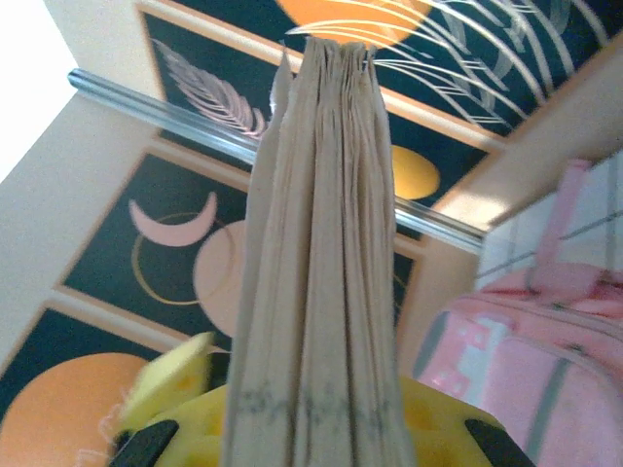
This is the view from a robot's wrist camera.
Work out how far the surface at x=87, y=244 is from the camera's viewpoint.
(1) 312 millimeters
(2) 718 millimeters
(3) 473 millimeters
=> 2
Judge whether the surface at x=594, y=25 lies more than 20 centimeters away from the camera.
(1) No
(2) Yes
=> 2
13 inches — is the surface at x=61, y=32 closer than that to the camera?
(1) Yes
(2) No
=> 2
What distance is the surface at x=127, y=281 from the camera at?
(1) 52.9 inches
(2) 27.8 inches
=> 2
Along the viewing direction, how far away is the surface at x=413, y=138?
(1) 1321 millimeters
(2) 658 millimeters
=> 2
